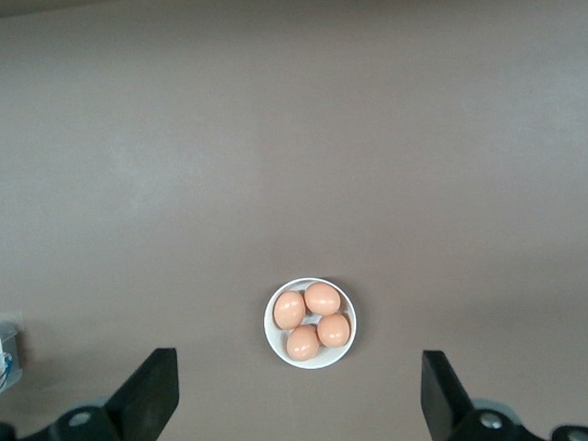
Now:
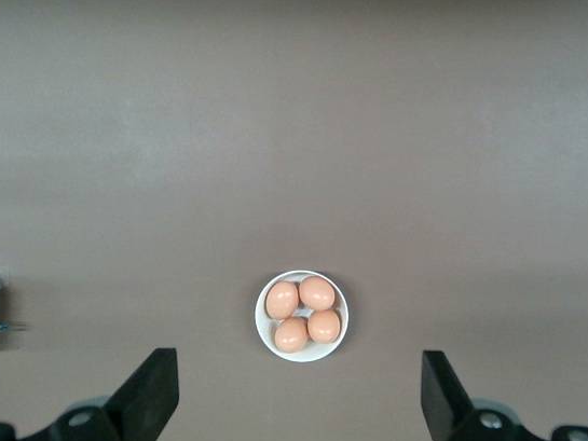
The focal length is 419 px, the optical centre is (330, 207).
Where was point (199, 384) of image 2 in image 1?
[219, 403]
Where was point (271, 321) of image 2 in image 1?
[281, 332]
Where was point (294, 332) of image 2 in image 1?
[304, 340]
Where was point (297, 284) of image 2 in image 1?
[302, 292]
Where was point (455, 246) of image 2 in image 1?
[453, 235]
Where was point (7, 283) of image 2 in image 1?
[22, 327]
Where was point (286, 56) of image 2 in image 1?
[263, 72]
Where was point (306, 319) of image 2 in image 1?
[316, 326]
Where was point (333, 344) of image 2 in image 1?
[345, 347]
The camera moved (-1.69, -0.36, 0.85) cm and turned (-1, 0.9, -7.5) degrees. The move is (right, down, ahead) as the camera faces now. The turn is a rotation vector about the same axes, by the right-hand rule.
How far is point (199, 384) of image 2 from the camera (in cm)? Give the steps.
In image 1: (219, 403)
Lens distortion: small
Corrected for the turn = (219, 403) rotated by (1, -0.9, 7.5) degrees = (189, 379)
Shift in x = 189 - 199 = -10 px
Pixels from centre = 189 - 330 = -141 px
Depth = (focal length * move right - pixels from centre * move ahead) / shift = (419 * (-1.69) - (-141) * 0.85) / (-10) = (-708.11 - (-119.85)) / (-10) = -588.26 / (-10) = 58.8 cm
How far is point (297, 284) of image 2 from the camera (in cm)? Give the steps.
In image 1: (302, 292)
Lens distortion: small
Corrected for the turn = (302, 292) rotated by (1, -0.9, 7.5) degrees = (285, 280)
Shift in x = 285 - 297 = -12 px
Pixels from centre = 285 - 330 = -45 px
Depth = (focal length * move right - pixels from centre * move ahead) / shift = (419 * (-1.69) - (-45) * 0.85) / (-12) = (-708.11 - (-38.25)) / (-12) = -669.86 / (-12) = 55.8 cm
